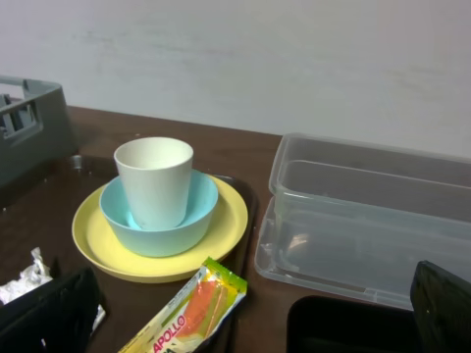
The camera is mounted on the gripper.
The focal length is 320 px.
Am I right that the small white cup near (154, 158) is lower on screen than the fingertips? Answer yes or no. No.
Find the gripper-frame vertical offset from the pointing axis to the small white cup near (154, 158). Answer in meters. Down: 0.055 meters.
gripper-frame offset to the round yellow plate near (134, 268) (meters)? Left: 0.109 meters, down: 0.134 meters, forward: 0.165 meters.
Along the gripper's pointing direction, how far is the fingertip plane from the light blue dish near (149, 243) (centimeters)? ~17.2 centimeters.
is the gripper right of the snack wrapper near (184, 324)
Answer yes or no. Yes.
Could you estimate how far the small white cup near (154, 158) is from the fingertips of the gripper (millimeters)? ~275 millimeters.
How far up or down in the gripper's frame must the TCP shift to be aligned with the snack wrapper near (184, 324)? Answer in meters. Down: 0.136 meters.
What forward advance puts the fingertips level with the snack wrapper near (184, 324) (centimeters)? ~10.3 centimeters.
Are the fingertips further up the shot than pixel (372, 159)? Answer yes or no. No.
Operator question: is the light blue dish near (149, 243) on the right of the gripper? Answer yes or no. No.
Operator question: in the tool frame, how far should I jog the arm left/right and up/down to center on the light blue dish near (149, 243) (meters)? Left: 0.093 meters, down: 0.111 meters.
